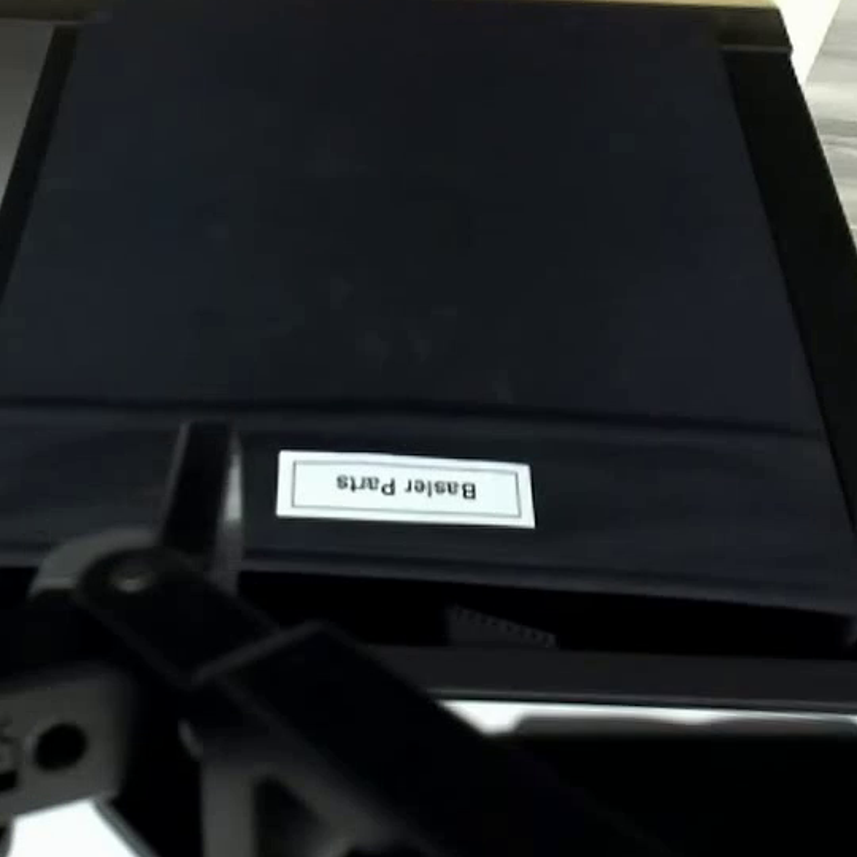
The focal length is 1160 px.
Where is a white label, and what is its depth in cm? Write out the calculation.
Pixel: (408, 489)
Edges: (278, 482), (531, 496)
Size in the image = √((531 − 278)² + (496 − 482)²) = 253 px
Actual size ≈ 8.9 cm
Distance from the camera = focal length × actual size ÷ size in the image = 1160 × 8.9 ÷ 253 = 40.8 cm
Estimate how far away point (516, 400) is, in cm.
43.7
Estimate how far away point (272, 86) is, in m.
0.56
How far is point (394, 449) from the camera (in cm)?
41.8
